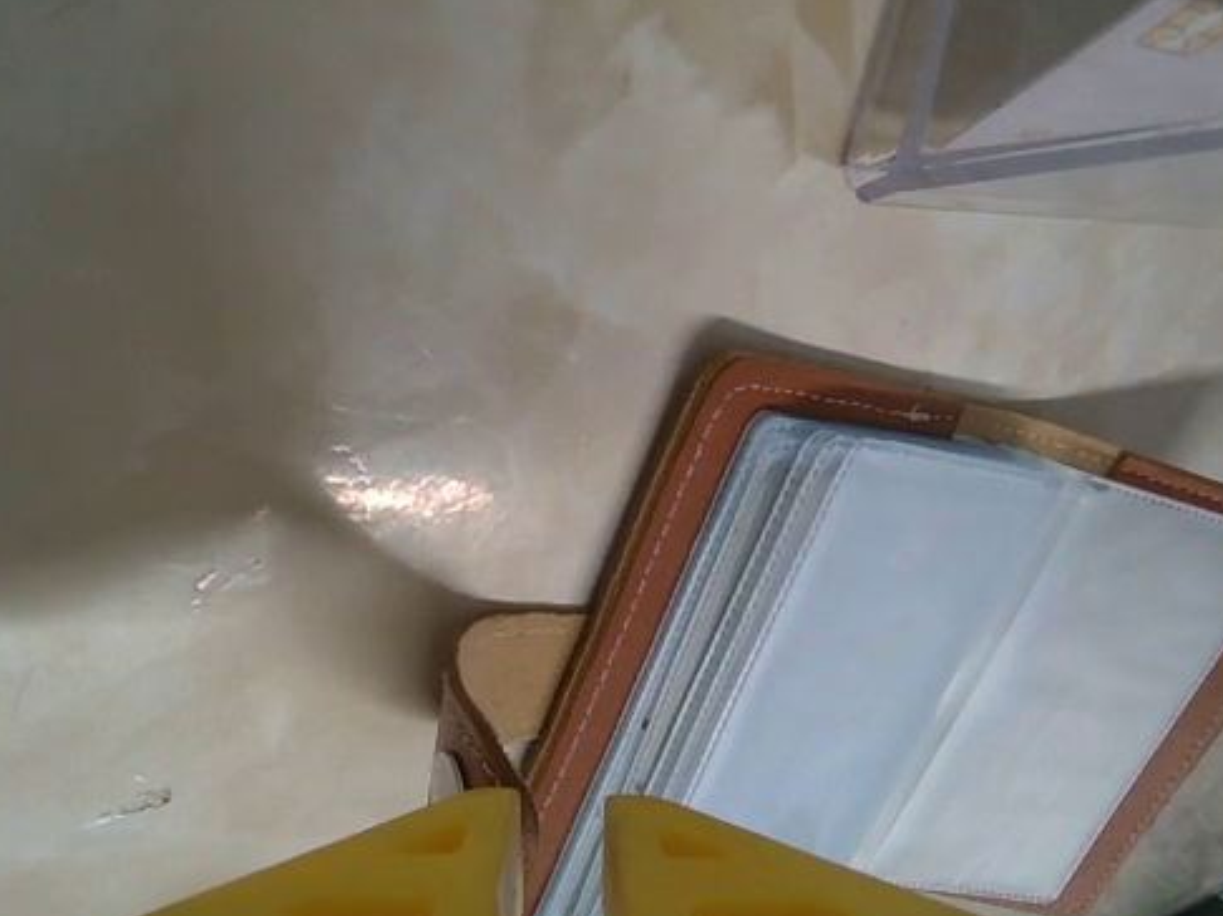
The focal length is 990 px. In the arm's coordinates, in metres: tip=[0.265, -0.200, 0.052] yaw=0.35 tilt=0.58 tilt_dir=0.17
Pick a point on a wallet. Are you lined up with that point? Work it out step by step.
Wallet: at (922, 635)
Going straight down, the gripper lands at: (392, 612)
Error right in the image ≈ 0.085 m
Error up in the image ≈ -0.030 m
Image right, in the arm's axes = (cos(yaw), sin(yaw)) = (cos(0.35), sin(0.35)) = (0.939, 0.343)
Image up, in the arm's axes = (-sin(yaw), cos(yaw)) = (-0.343, 0.939)
Move = error right × image right + error up × image up = 0.085 × (0.939, 0.343) + (-0.030) × (-0.343, 0.939) = (0.090, 0.001) m
Target = tip + move = (0.265, -0.200) + (0.090, 0.001) = (0.355, -0.199) m
Distance to move = √(0.090² + 0.001²) = 0.090 m
Lined up (within 0.02 m)? 0.090 ≥ 0.02, so no
